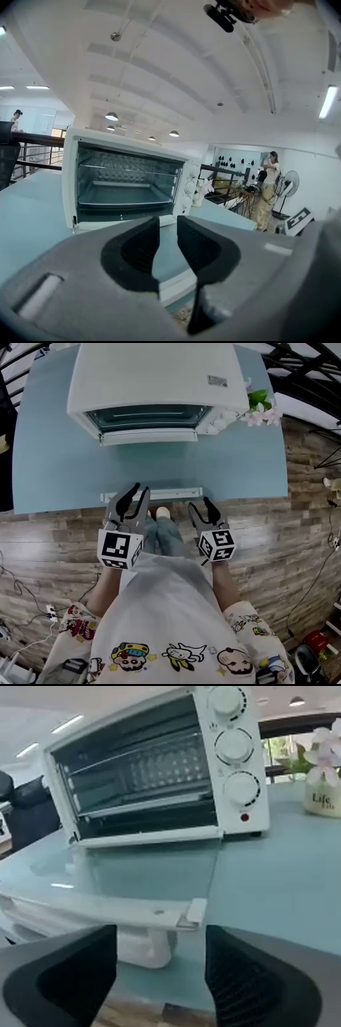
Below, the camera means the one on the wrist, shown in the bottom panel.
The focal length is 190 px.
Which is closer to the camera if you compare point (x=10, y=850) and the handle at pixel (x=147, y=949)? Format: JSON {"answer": "handle at pixel (x=147, y=949)"}
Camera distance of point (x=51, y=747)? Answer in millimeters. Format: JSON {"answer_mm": 318}
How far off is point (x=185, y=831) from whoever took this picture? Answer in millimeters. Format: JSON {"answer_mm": 332}
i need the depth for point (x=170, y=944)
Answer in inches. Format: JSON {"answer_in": 5.5}
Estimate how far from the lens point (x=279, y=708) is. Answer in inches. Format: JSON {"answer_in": 161.8}
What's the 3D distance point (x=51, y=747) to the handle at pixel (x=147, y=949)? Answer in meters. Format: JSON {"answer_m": 0.411}
